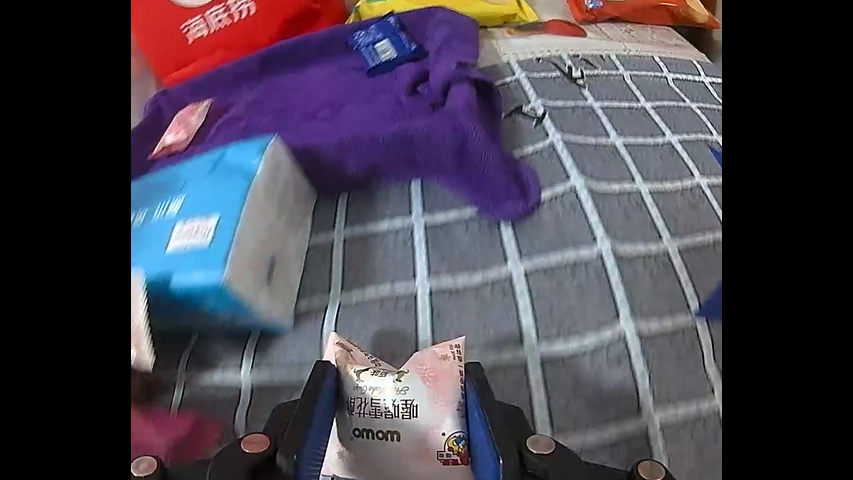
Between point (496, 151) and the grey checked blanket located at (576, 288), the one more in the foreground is the grey checked blanket located at (576, 288).
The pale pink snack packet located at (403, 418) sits 9cm from the camera.
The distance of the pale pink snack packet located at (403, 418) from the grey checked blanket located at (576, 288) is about 10cm.
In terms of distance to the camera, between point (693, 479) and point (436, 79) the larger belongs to point (436, 79).
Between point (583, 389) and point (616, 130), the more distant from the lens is point (616, 130).
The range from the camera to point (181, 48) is 33cm.
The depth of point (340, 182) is 21cm.
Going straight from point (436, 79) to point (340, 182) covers 9cm.
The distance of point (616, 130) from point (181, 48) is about 44cm.
